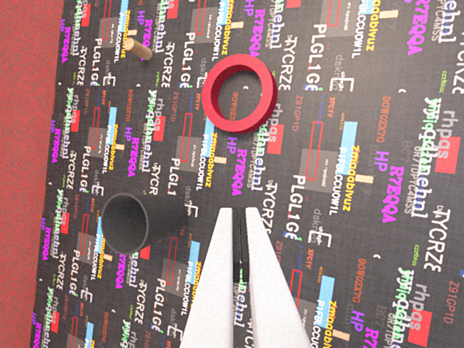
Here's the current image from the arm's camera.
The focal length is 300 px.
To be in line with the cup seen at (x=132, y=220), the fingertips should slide 147 millimeters to the left.
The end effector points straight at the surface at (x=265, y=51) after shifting 43 millimeters to the right and 60 millimeters up.
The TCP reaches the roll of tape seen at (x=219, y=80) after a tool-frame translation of 21 millimeters to the left, 21 millimeters up and 331 millimeters forward.
